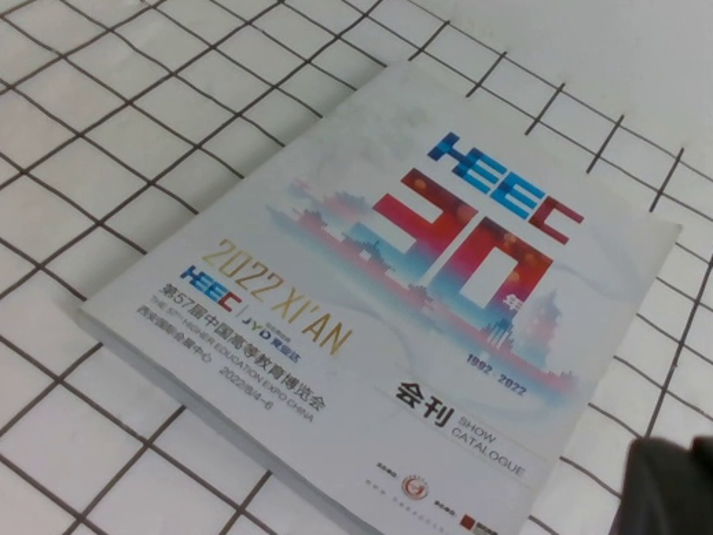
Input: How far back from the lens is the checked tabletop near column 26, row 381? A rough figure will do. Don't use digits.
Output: Thirty-six centimetres
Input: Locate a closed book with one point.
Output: column 383, row 326
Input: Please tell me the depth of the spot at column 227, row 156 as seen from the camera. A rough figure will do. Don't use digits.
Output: Forty-eight centimetres
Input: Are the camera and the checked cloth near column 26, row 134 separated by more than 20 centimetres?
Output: Yes
